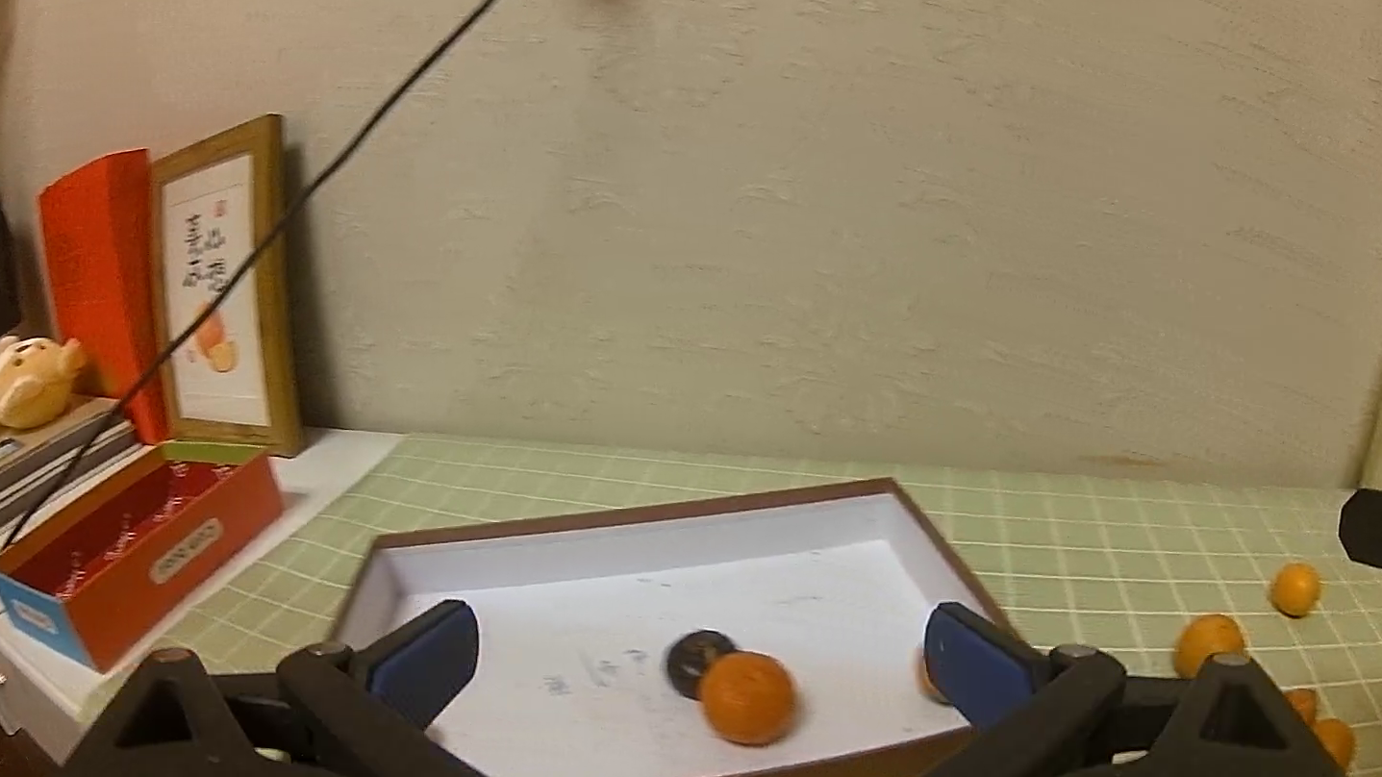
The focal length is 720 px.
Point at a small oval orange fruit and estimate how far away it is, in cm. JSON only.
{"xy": [1211, 635], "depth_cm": 28.9}
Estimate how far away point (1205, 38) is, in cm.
37.3
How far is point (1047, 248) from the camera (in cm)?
47.8
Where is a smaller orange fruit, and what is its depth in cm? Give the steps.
Pixel: (746, 691)
Opposite edges: (700, 698), (795, 698)
Size in pixels = 795 − 700 = 95 px
Real size ≈ 4.1 cm
Depth = focal length × real size / size in pixels = 720 × 4.1 / 95 = 31.1 cm
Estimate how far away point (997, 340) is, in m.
0.52
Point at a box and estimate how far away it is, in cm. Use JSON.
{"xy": [228, 491], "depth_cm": 46.6}
